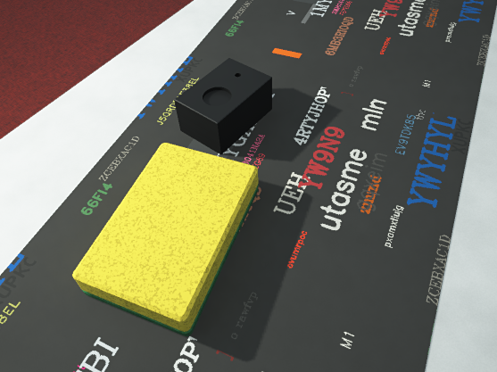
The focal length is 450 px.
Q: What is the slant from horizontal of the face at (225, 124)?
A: 89 degrees
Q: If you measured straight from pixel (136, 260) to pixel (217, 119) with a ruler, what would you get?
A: 0.115 m
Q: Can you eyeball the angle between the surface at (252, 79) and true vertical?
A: 90 degrees
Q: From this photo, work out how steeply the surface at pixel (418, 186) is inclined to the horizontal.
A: 0 degrees
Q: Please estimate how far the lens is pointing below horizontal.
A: 52 degrees
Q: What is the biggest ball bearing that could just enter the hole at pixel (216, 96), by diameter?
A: 0.022 m
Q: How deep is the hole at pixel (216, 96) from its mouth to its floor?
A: 0.003 m
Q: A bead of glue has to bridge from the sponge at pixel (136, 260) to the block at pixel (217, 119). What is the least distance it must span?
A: 0.020 m
